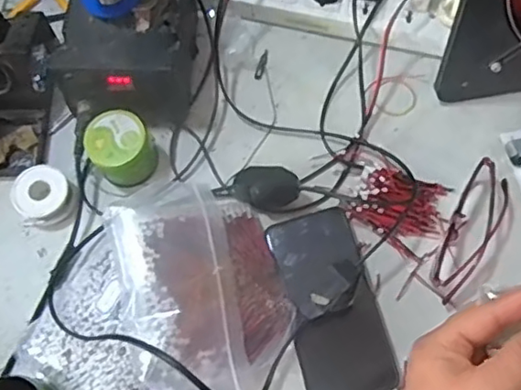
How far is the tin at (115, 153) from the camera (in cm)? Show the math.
Opposite edges: (121, 109), (121, 187)
Actual span ≈ 7.5 cm
Span in the image = 187 - 109 = 78 px
Focal length ≈ 600 px
Distance from the camera = focal length × actual span / span in the image = 600 × 7.5 / 78 = 57.7 cm
